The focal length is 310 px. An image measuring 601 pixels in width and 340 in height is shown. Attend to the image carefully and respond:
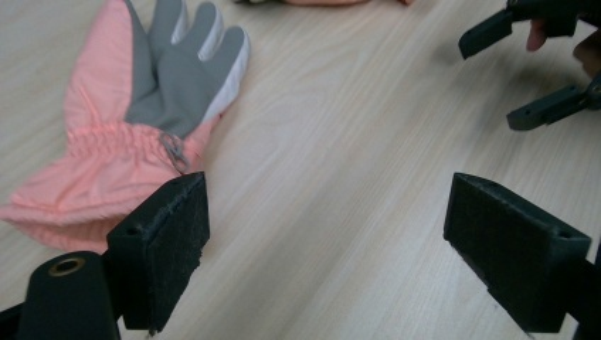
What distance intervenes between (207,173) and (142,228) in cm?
15.6

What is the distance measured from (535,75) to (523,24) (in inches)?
2.95

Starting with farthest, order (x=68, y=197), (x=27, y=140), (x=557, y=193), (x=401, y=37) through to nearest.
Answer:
(x=401, y=37), (x=557, y=193), (x=27, y=140), (x=68, y=197)

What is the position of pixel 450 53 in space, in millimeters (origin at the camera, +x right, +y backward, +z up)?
(148, -299, 114)

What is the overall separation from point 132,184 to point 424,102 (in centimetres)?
23.3

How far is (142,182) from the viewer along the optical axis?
0.161 metres

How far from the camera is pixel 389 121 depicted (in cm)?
25.3

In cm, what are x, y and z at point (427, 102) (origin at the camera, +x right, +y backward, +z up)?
(11.2, -26.6, 5.8)

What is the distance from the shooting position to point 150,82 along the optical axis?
0.657 feet

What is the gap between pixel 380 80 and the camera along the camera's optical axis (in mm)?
273

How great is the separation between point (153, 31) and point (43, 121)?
104 mm

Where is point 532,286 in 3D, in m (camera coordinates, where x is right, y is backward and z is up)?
(0.051, -0.066, -0.026)

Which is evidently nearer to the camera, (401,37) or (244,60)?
(244,60)

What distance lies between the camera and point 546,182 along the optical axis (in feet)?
0.789

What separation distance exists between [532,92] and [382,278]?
23.5 centimetres

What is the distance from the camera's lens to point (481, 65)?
29.4 centimetres

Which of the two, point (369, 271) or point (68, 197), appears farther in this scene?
point (369, 271)

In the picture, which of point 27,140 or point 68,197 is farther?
point 27,140

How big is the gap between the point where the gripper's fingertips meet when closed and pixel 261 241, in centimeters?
10.1

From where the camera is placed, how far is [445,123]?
10.15 inches

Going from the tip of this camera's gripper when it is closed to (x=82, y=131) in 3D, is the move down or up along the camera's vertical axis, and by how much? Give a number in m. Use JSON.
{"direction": "up", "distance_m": 0.029}

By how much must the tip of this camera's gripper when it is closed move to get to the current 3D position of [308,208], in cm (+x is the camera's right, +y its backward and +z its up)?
(-0.4, -9.9, -2.1)

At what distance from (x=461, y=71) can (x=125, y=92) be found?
28.3cm

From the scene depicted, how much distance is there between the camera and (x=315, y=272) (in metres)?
0.192

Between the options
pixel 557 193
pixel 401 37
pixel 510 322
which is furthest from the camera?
pixel 401 37

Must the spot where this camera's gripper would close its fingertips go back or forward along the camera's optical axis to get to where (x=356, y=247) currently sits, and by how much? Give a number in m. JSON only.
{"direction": "forward", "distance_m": 0.090}

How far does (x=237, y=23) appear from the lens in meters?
0.288
